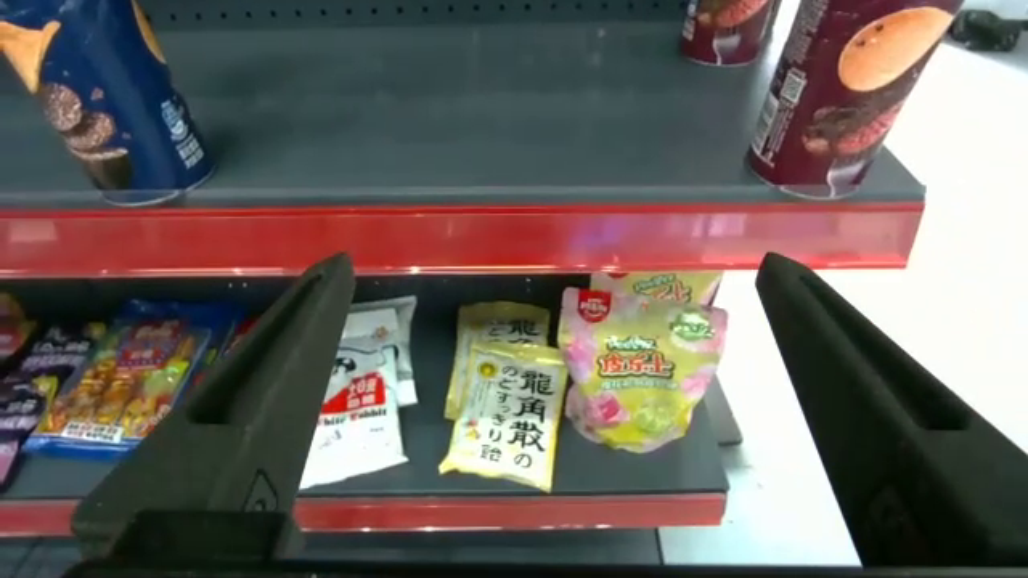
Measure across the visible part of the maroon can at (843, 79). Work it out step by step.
True span ≈ 6.2 cm
Edges: (786, 47), (898, 110)
Apparent span = √((898 − 786)² + (110 − 47)²) = 129 px
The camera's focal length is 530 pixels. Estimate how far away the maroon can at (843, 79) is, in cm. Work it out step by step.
Distance from the camera = focal length × true span ÷ apparent span = 530 × 6.2 ÷ 129 = 25.5 cm
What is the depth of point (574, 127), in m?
0.36
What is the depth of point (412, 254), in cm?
29.9
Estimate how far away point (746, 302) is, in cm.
146.2
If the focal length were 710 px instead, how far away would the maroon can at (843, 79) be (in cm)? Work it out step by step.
Distance from the camera = focal length × true span ÷ apparent span = 710 × 6.2 ÷ 129 = 34.1 cm
